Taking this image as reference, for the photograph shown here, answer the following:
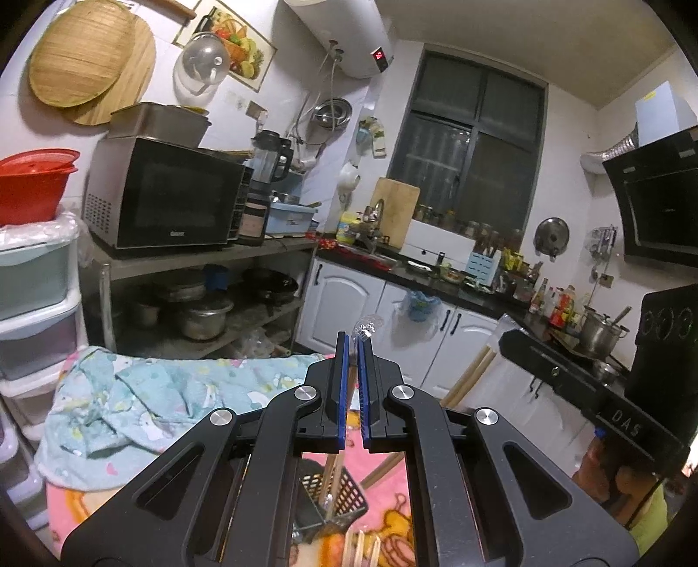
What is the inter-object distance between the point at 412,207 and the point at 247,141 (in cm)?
118.8

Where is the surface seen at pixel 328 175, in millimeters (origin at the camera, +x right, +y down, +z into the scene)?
(-133, -676, 1697)

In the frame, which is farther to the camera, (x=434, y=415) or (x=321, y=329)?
(x=321, y=329)

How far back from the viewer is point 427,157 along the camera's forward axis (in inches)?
76.41

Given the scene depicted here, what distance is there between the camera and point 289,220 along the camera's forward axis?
1.241m

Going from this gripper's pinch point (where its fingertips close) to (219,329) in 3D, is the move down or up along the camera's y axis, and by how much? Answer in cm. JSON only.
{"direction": "down", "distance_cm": 15.3}

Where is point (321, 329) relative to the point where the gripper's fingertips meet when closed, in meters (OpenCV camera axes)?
(-0.165, 0.273, 1.467)

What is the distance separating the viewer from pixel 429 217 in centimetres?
187.2

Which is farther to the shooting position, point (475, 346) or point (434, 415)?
point (475, 346)

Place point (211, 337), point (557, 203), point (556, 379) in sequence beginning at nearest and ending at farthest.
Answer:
point (556, 379)
point (211, 337)
point (557, 203)

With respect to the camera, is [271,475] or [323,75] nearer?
[271,475]

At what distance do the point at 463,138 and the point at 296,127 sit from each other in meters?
1.302

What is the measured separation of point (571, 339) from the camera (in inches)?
36.96

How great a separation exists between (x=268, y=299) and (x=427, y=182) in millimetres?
1475

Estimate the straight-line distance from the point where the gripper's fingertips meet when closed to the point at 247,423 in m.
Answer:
0.070

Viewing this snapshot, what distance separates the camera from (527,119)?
156.6cm

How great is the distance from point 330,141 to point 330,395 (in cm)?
184.0

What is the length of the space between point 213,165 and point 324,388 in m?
0.731

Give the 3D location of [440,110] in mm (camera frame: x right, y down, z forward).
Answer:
(748, -1366, 1801)

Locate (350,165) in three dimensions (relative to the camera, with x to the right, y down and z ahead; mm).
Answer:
(15, -773, 1745)

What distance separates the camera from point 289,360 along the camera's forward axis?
707mm

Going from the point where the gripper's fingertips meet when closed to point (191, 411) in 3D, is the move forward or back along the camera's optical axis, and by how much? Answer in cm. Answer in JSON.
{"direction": "forward", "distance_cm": 23.5}

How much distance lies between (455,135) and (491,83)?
0.683 metres

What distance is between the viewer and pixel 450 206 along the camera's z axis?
1886mm

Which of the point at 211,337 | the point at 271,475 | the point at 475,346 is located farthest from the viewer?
the point at 475,346

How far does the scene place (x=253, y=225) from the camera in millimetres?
933

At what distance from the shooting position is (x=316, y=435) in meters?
0.064
